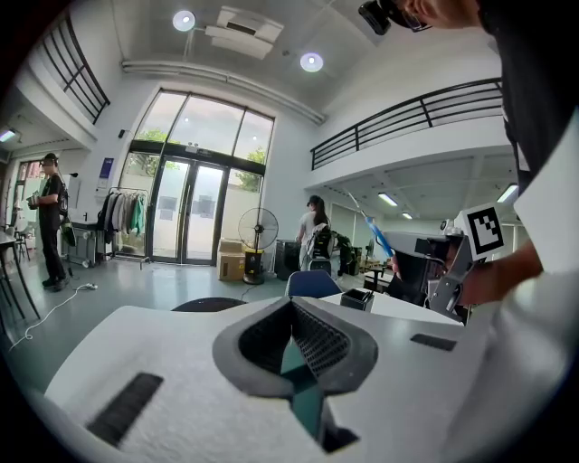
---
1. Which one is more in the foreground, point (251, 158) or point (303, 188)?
Looking at point (251, 158) and point (303, 188), the camera sits closer to point (251, 158).
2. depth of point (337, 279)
The distance from the camera to point (337, 279) is 13.3 feet.
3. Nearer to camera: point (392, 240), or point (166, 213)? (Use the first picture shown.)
Of point (392, 240) and point (166, 213), the one in front from the camera's view is point (392, 240).
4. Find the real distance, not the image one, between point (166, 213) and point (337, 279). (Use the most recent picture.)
distance from point (166, 213) to point (337, 279) is roughly 16.5 feet
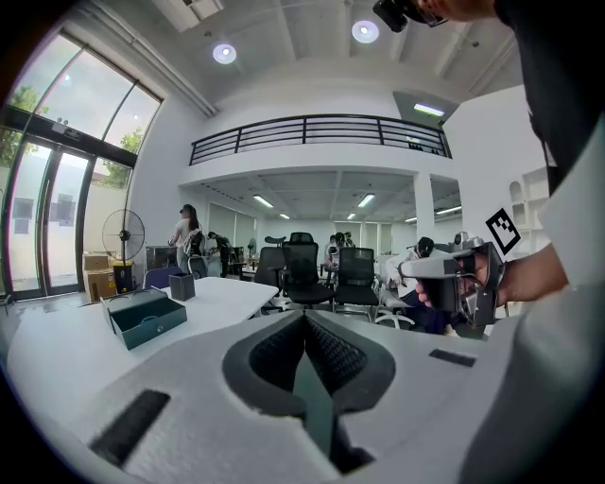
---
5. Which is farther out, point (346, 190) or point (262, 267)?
Depth comparison of point (346, 190) and point (262, 267): the farther is point (346, 190).
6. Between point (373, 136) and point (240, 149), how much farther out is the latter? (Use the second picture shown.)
The depth of point (240, 149) minus the depth of point (373, 136) comes out to 1.7 feet.
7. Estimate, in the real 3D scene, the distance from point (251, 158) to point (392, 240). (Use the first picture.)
The direct distance between point (251, 158) and point (392, 240) works out to 13.2 feet.
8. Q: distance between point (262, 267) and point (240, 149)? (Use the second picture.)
The 3D distance between point (262, 267) and point (240, 149) comes to 9.2 feet.
